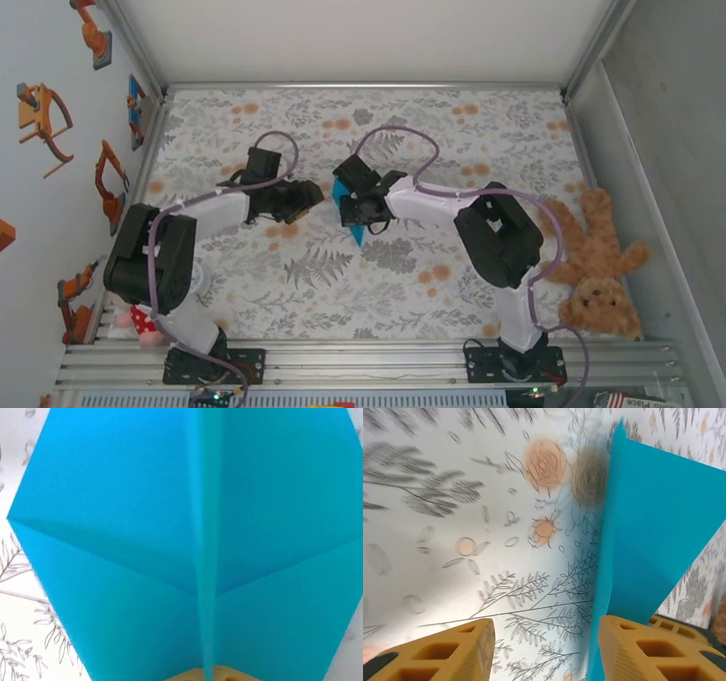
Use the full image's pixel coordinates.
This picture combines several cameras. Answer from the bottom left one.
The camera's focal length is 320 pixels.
How far away from the viewer does the paper plane at pixel column 288, row 534 sit (inches)? Digits only.
3.4

Work out how far the spot at column 57, row 656 is from the camera's viewpoint. [inches] Digits only.
5.0

Can you tell how far the spot at column 144, row 438 is from the camera (inches)? Digits only.
3.4

What's the camera's distance to the spot at column 257, row 496 (inches)? Digits only.
3.4

Along the viewing direction, how far away is the spot at column 1, row 463 (inches)? Digits only.
5.3

